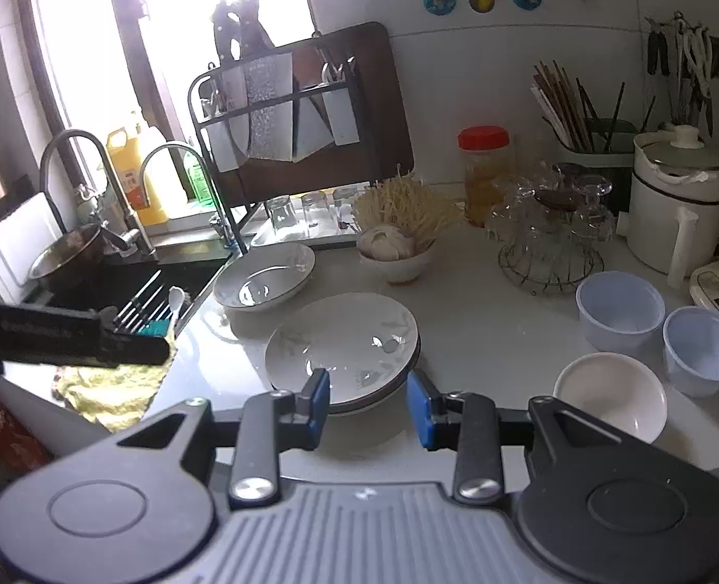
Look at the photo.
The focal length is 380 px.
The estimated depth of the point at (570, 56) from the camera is 0.508 m.
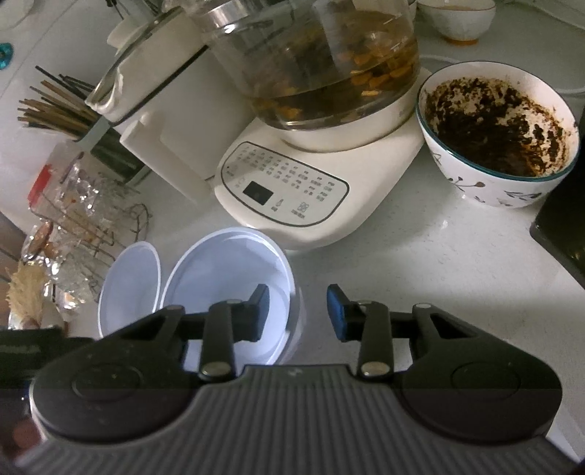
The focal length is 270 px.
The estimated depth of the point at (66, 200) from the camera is 0.242 m.
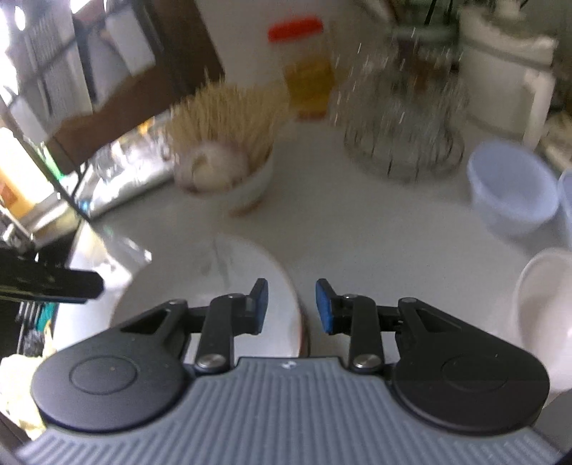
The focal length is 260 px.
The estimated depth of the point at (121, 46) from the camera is 0.236 m.
